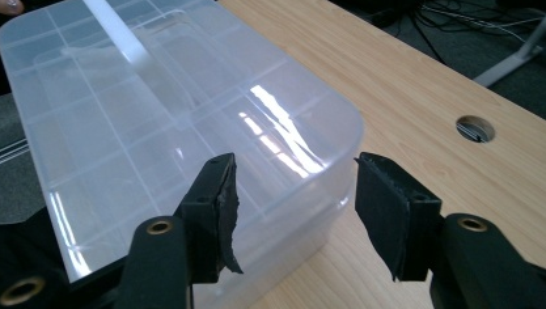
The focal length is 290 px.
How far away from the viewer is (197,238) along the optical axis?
0.071 meters

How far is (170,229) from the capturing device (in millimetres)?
65

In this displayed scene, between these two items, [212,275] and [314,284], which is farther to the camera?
[314,284]

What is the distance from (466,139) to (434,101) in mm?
75

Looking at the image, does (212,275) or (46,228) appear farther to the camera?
(46,228)

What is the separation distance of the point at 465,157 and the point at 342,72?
0.220m

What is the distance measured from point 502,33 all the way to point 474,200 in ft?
5.647

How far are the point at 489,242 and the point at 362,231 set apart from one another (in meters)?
0.272

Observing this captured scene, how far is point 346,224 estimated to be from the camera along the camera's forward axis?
32.2 cm

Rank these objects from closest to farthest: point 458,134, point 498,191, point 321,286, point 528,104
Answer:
point 321,286
point 498,191
point 458,134
point 528,104

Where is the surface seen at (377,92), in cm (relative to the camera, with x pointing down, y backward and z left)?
(-9.6, -43.9, -16.2)

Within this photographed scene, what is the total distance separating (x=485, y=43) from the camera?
1.490 m

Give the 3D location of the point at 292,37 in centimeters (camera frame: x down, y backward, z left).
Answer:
(-21.9, -53.2, -3.7)

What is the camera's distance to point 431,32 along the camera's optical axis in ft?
5.157

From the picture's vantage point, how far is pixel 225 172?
3.47 inches

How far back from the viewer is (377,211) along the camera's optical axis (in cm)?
8.3

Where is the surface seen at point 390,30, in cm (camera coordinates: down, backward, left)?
(-69.8, -159.4, -66.3)

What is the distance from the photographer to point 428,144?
14.90 inches

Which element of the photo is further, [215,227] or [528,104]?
[528,104]

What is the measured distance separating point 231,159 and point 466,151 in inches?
15.07

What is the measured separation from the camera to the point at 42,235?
0.390 meters

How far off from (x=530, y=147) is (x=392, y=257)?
0.426m

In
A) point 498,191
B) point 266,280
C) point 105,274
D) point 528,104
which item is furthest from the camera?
point 528,104
